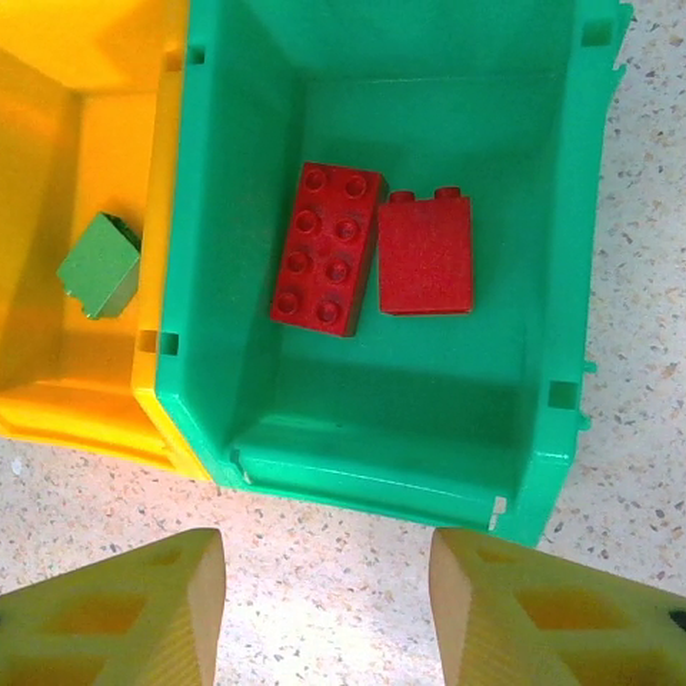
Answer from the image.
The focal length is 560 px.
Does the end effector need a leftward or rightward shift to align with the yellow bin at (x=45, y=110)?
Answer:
Left
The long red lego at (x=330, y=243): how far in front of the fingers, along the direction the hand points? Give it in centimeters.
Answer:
Roughly 14.3 centimetres
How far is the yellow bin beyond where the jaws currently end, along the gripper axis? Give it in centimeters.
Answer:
Roughly 21.1 centimetres
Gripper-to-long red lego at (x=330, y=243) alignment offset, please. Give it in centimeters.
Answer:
Right by 0.3 centimetres and up by 1.3 centimetres
